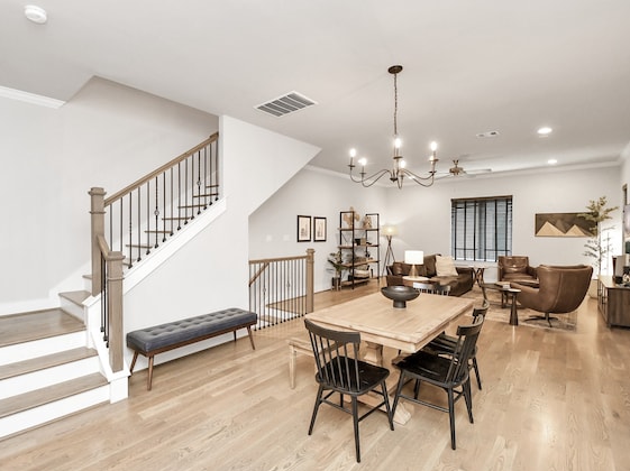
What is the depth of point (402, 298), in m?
3.152
